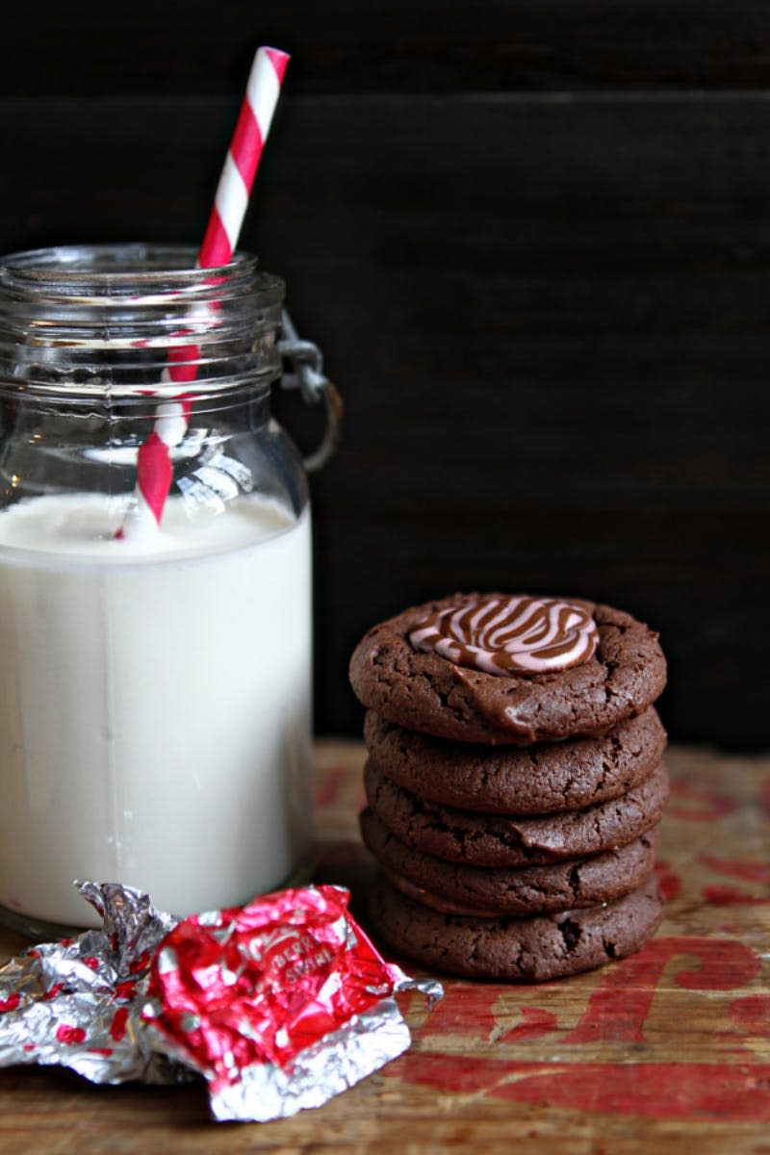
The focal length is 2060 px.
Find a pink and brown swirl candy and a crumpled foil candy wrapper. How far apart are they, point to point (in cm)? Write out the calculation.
Pink and brown swirl candy: pixel (510, 634), depth ≈ 42.9 cm
Crumpled foil candy wrapper: pixel (278, 1001), depth ≈ 39.1 cm
Offset across the image ≈ 8.3 cm
Depth offset = 42.9 − 39.1 = 3.8 cm
Total distance = √(offset across the image² + depth offset²) = √(8.3² + 3.8²) = 9.1 cm
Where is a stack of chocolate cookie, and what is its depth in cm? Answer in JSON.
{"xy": [513, 784], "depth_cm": 40.6}
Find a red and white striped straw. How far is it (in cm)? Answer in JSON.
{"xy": [208, 259], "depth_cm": 42.3}
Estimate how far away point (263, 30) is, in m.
0.504
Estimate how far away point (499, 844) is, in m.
0.410
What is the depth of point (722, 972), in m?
0.428
